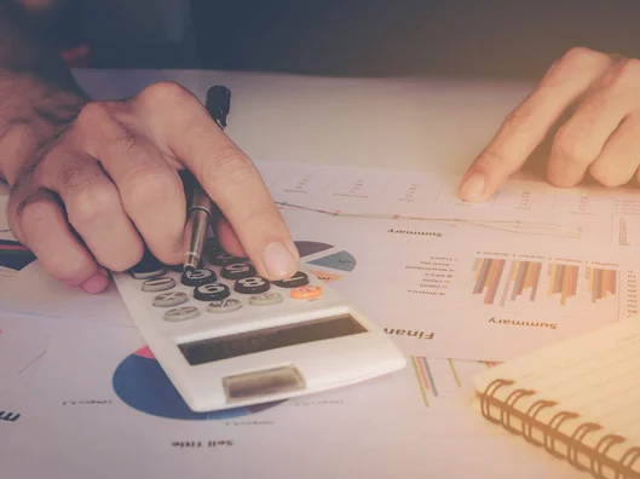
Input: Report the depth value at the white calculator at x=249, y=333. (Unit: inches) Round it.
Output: 20
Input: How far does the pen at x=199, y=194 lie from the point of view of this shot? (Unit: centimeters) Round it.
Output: 59
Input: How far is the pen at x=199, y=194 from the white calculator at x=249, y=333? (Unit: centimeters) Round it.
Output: 10
